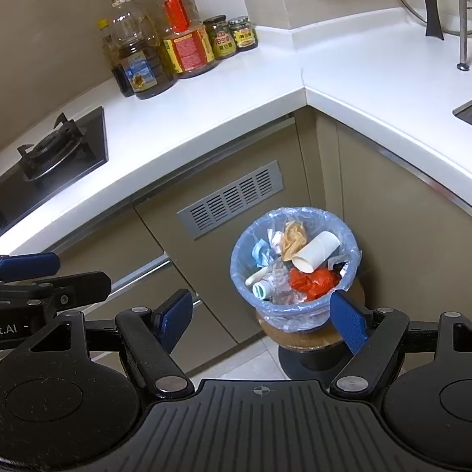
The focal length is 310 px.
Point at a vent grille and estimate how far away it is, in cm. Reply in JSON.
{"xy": [231, 201], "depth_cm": 62.8}
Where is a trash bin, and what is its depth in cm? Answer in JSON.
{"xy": [306, 316], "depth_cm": 50.6}
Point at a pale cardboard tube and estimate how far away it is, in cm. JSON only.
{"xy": [313, 255], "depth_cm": 56.8}
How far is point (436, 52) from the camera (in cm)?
57.4
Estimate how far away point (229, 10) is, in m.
0.768
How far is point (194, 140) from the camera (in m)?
0.492
